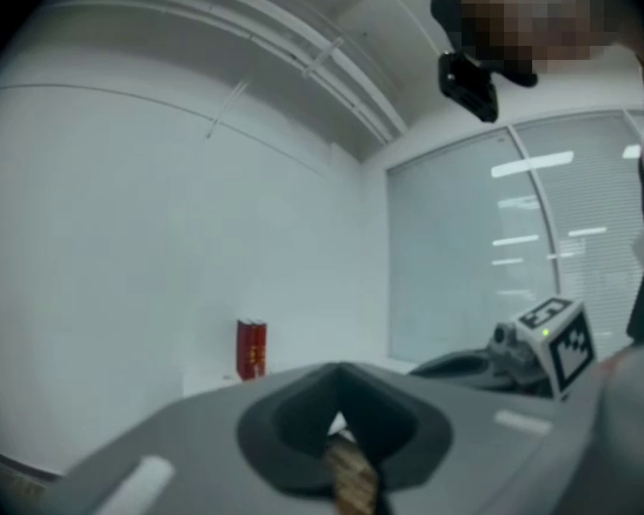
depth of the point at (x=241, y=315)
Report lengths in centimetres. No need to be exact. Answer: 85 centimetres
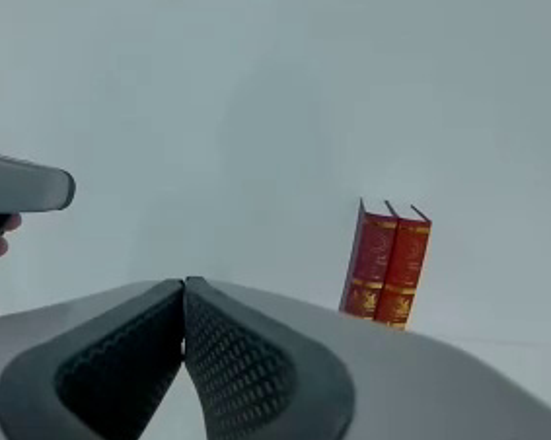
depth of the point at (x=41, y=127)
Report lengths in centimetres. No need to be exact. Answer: 79 centimetres
